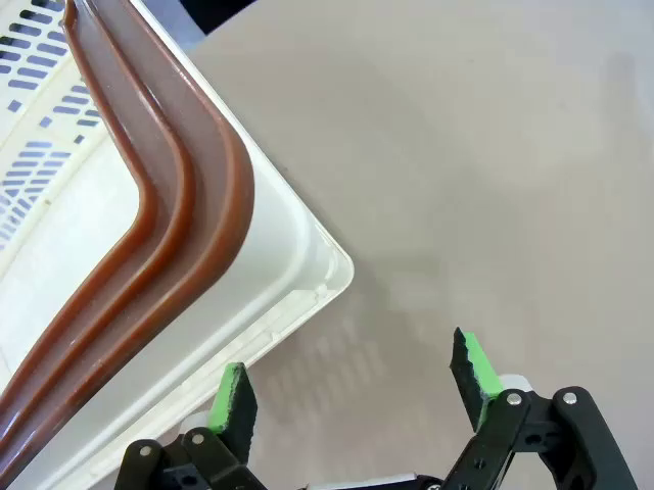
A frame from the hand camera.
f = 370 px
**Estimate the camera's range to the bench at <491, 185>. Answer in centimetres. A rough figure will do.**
24 centimetres

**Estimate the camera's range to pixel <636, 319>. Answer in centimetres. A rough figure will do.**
21 centimetres

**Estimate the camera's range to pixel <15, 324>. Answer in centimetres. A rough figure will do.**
29 centimetres

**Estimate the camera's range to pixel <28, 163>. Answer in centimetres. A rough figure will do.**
24 centimetres

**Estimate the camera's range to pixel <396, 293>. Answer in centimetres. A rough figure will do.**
24 centimetres

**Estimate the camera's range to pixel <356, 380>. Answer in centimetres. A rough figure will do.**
24 centimetres

